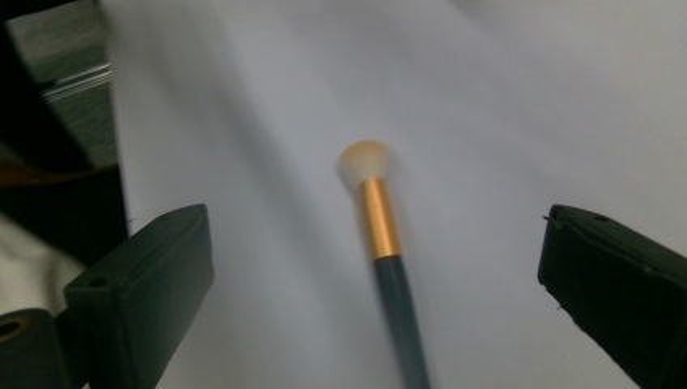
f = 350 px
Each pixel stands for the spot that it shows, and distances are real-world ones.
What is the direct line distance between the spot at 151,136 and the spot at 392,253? Roughly 19.3 cm.
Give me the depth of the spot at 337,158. The camera is 24.0 cm from the spot at 337,158.
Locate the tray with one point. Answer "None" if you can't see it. None
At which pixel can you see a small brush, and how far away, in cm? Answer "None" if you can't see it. 381,243, 19.4 cm
